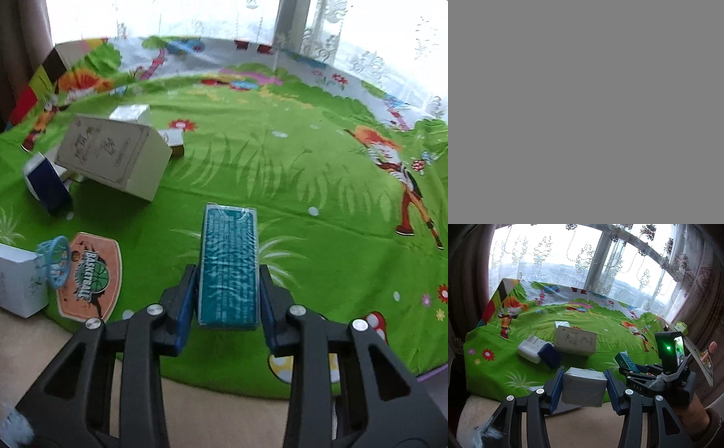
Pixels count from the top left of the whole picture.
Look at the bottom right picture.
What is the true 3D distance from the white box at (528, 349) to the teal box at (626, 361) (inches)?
around 9.0 inches

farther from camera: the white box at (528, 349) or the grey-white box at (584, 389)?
the white box

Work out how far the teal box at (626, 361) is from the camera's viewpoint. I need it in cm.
around 23.9 centimeters

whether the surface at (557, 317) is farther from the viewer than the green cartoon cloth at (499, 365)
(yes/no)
yes

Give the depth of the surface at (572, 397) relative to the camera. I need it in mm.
around 96 millimeters

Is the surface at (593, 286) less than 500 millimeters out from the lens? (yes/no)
no

